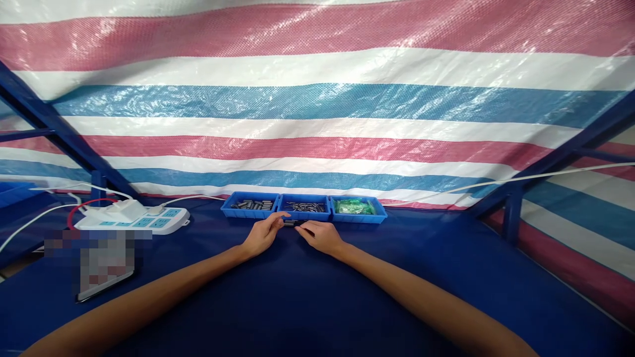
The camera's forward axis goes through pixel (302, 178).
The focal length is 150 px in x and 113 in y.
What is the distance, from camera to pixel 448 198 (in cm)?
49.5

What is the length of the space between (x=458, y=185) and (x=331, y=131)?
44.3cm

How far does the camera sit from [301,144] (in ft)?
1.23

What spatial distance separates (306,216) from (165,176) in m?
0.46

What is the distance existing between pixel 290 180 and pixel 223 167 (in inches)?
7.28

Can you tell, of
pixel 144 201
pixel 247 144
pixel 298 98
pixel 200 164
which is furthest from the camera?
pixel 144 201

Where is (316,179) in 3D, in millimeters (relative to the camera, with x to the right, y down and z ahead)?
(41, 5, 445)

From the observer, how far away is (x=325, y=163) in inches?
16.28

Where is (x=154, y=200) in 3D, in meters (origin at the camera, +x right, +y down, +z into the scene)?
(-0.529, 0.107, 0.557)

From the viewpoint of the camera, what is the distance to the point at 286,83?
28.8cm

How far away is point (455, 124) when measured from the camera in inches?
12.98

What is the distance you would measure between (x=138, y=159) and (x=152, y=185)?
0.14 m

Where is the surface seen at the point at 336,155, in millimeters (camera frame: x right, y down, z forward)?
(87, -76, 397)

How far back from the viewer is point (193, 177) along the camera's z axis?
0.45 meters

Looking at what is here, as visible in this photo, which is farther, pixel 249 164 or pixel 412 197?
pixel 412 197

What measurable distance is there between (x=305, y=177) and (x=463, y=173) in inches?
17.44

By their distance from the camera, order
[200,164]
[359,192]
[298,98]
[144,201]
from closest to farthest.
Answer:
[298,98] → [200,164] → [359,192] → [144,201]

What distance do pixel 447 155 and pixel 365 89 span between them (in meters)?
0.30

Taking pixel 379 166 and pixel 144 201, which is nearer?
pixel 379 166

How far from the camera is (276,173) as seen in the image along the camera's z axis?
452 mm

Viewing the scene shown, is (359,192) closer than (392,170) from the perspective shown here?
No

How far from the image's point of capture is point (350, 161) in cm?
40.8

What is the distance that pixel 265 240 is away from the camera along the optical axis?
1.045ft
